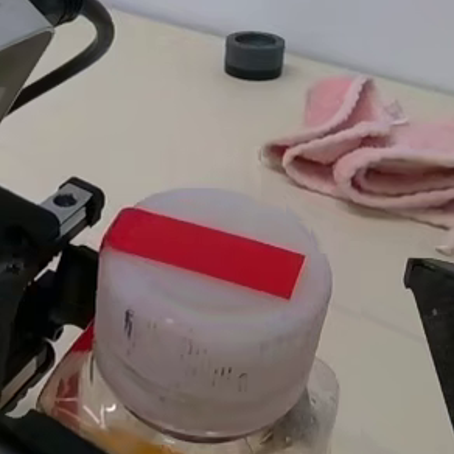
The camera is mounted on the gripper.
<question>Toward which side of the frame must the pink cloth near <443, 173> be moved to get to the red strip? Say left or right.</question>
<answer>left</answer>
<question>Is the bottle to the right of the pink cloth near <443, 173> or to the left of it, in the image?</question>
<answer>left</answer>
<question>To land on the pink cloth near <443, 173>, should the bottle move up or down on screen?</question>
<answer>up</answer>
<question>The bottle is staying where it is; to get the pink cloth near <443, 173> there, must it go farther from the camera or closer to it?</question>
<answer>closer</answer>
<question>The red strip is the goal: which vertical direction on screen gets the pink cloth near <443, 173> there?</question>
<answer>down</answer>
